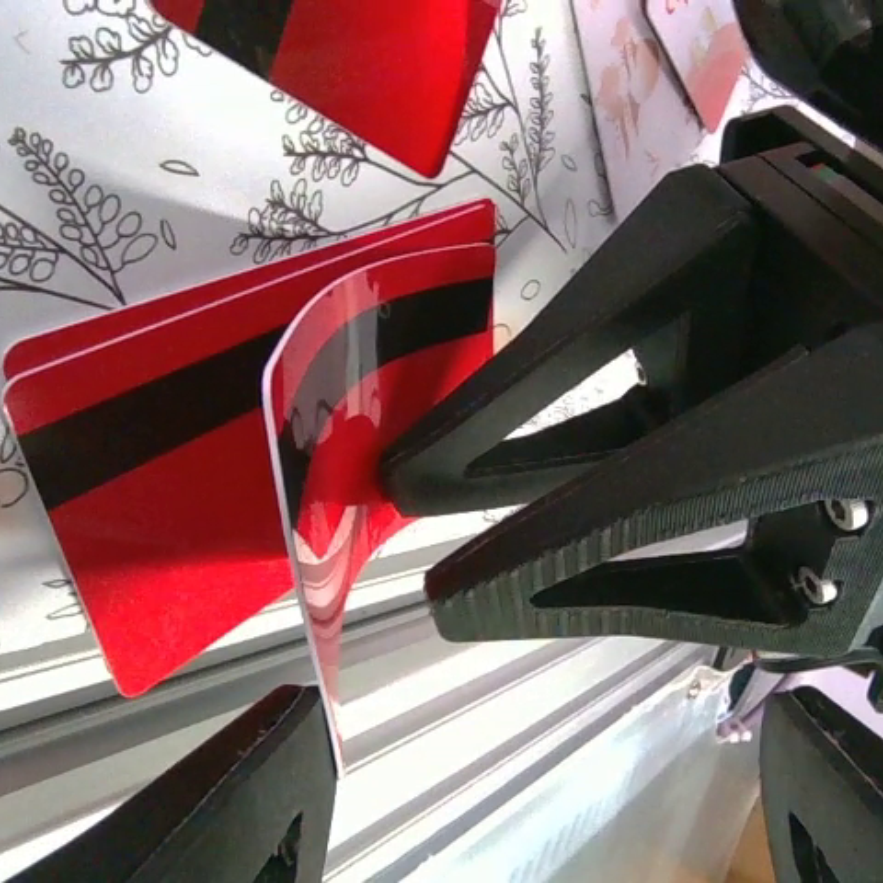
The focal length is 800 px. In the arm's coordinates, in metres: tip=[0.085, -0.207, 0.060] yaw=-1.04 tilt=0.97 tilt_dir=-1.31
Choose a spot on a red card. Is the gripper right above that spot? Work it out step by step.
Red card: at (135, 414)
Going straight down, the gripper lands at: (241, 530)
Offset right in the image ≈ -0.008 m
Offset up in the image ≈ 0.027 m
Image right, in the arm's axes = (cos(yaw), sin(yaw)) = (cos(-1.04), sin(-1.04)) = (0.506, -0.862)
Image up, in the arm's axes = (-sin(yaw), cos(yaw)) = (0.862, 0.506)
Move = offset right · image right + offset up · image up = -0.008 · (0.506, -0.862) + 0.027 · (0.862, 0.506) = (0.019, 0.021) m
New position = tip + move = (0.085, -0.207) + (0.019, 0.021) = (0.104, -0.186) m
Distance to move = √(0.019² + 0.021²) = 0.028 m
Lined up (within 0.02 m)? 0.028 ≥ 0.02, so no
